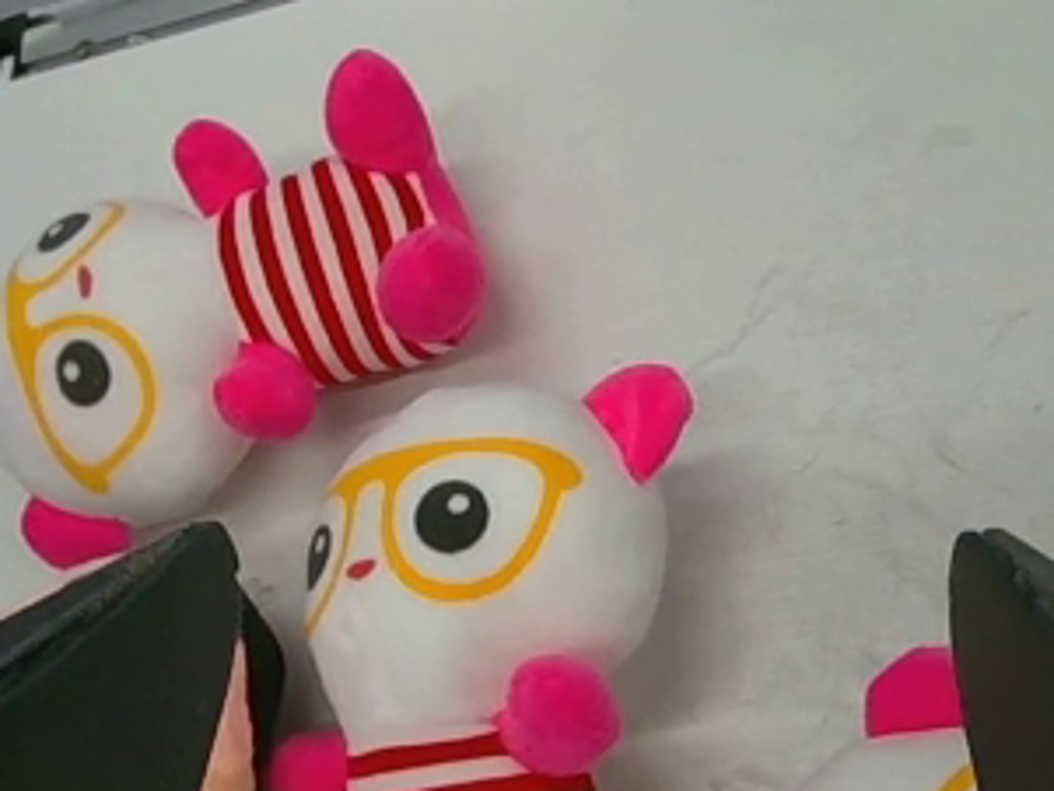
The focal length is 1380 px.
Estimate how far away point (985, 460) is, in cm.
43.7
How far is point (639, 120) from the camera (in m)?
0.532
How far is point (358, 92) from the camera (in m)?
0.466
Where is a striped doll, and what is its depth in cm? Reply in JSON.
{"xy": [166, 337], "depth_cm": 44.9}
